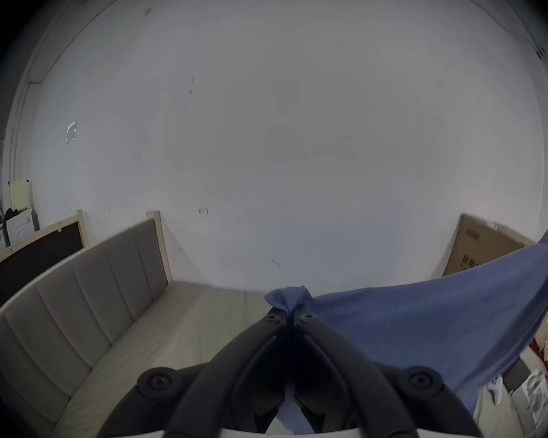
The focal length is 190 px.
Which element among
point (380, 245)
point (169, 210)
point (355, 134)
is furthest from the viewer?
point (169, 210)

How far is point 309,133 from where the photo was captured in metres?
0.655

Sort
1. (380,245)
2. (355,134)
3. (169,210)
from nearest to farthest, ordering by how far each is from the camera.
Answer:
(355,134) → (380,245) → (169,210)

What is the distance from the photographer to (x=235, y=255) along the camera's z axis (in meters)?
0.824

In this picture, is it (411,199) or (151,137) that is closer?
(411,199)

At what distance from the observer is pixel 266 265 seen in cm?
81.6

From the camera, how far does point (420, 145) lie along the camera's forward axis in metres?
0.585

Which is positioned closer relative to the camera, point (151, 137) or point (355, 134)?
point (355, 134)

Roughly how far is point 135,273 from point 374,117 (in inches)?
46.00

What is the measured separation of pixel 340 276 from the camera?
78.3cm

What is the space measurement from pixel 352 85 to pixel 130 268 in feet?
3.793

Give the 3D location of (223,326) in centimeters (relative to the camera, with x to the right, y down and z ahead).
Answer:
(-20.1, 40.8, 62.0)

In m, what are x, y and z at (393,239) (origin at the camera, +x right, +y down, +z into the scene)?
(0.530, 0.085, 0.707)

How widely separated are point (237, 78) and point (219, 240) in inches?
28.02

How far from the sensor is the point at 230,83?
63.6 centimetres

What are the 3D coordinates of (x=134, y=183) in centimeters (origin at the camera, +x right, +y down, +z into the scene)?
(-74.7, -19.9, 80.9)

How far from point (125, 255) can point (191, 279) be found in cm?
39.5

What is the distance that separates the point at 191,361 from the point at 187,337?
112 mm

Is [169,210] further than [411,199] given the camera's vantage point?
Yes

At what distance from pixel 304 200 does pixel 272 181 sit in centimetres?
14.6

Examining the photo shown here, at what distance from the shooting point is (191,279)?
0.899 m

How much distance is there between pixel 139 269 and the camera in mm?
661

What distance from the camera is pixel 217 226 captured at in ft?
2.630
